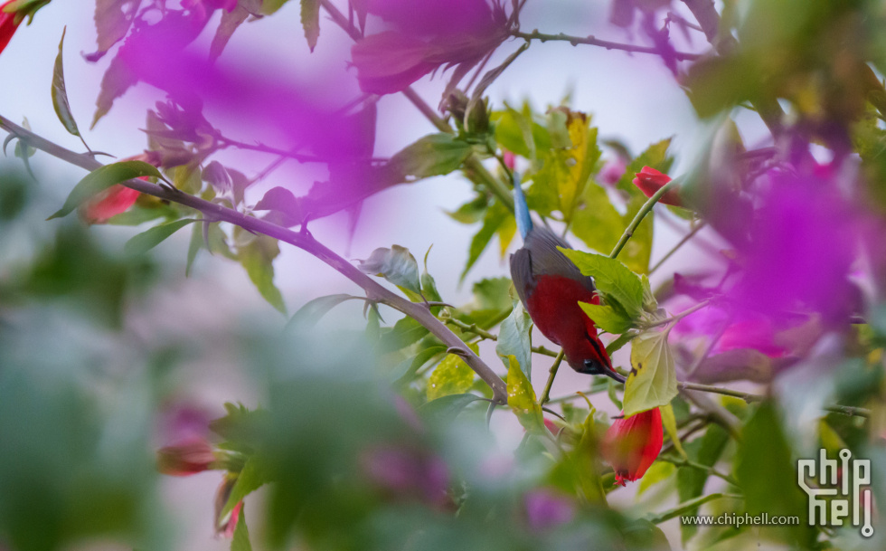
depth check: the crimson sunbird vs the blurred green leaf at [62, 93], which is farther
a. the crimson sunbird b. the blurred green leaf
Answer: a
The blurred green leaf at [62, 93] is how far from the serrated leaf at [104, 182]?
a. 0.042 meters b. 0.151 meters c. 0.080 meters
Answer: c
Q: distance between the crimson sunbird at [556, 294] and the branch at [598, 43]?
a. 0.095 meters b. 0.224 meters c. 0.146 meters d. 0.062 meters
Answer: c
